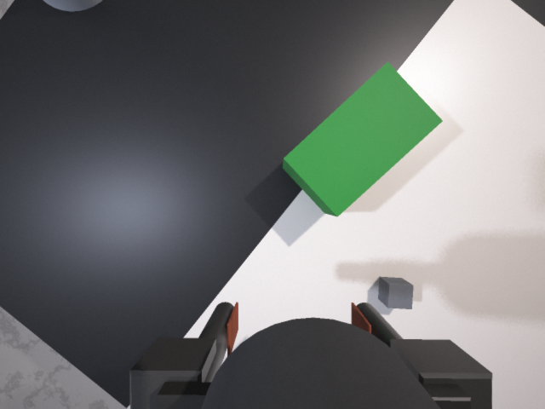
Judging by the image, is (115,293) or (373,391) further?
(115,293)

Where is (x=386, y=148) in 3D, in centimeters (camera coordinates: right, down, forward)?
(8.1, -4.0, 17.9)

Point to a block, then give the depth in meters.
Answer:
(360, 141), 0.179 meters

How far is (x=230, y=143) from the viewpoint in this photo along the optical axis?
234mm

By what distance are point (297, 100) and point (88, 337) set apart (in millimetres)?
302

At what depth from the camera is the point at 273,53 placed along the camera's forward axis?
0.760 ft

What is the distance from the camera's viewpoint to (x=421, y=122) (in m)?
0.178

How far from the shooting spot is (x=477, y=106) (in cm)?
22.7

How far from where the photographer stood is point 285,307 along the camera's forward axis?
23.4 cm

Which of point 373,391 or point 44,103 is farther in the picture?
point 44,103

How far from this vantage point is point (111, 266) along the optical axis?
0.782 feet

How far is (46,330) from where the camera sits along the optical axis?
241mm

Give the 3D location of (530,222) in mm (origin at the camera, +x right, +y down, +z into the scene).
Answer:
(236, 17, 227)

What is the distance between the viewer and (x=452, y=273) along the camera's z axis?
0.230 metres

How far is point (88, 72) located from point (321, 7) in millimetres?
226

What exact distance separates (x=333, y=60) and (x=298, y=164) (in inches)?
4.78

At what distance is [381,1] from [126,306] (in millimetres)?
372

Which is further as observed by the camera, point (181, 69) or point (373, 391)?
point (181, 69)

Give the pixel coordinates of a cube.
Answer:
[395,292]
